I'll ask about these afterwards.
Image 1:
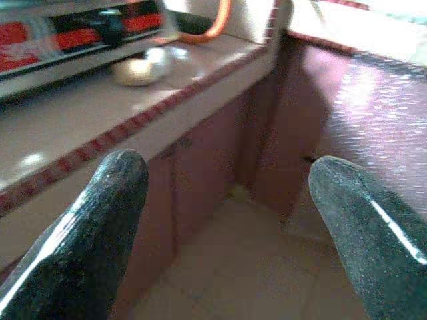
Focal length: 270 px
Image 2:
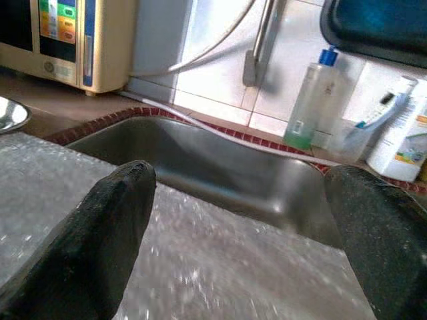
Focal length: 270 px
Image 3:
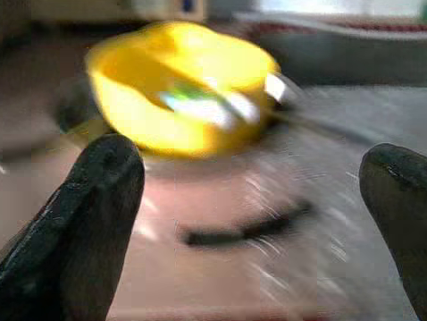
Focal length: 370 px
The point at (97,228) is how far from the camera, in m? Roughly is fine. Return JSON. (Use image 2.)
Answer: {"value_m": 0.06}
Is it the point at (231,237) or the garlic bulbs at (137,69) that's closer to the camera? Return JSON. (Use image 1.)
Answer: {"value": "garlic bulbs at (137,69)"}
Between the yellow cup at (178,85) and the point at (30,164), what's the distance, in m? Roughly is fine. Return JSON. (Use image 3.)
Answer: {"value_m": 0.11}
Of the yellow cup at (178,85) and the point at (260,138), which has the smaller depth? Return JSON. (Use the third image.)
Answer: {"value": "point at (260,138)"}
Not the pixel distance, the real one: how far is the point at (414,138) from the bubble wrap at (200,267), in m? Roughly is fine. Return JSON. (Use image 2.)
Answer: {"value_m": 0.50}
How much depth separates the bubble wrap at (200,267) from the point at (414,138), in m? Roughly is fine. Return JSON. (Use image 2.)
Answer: {"value_m": 0.31}
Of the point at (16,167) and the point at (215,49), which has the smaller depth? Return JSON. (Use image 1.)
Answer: {"value": "point at (16,167)"}
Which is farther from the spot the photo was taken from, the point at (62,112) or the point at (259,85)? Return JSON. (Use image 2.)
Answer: {"value": "point at (259,85)"}
